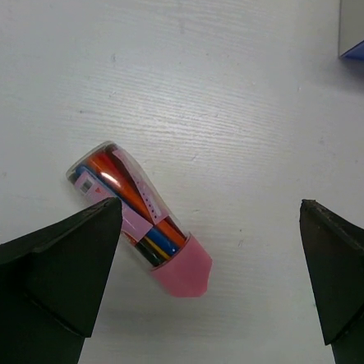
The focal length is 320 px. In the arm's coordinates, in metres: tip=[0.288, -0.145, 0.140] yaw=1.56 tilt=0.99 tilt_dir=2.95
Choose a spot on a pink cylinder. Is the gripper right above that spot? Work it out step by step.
Pink cylinder: pixel (140, 220)
Spot straight below the gripper: (174, 201)
Gap right in the image ≈ -0.029 m
Gap up in the image ≈ -0.012 m
Image right, in the arm's axes = (cos(yaw), sin(yaw)) = (cos(1.56), sin(1.56)) = (0.011, 1.000)
Image up, in the arm's axes = (-sin(yaw), cos(yaw)) = (-1.000, 0.011)
Move = gap right × image right + gap up × image up = -0.029 × (0.011, 1.000) + (-0.012) × (-1.000, 0.011) = (0.012, -0.029) m
Goal = tip + move = (0.288, -0.145) + (0.012, -0.029) = (0.300, -0.174) m
Length of the move = √(0.012² + (-0.029)²) = 0.031 m
Lined up (within 0.02 m)? 0.031 ≥ 0.02, so no
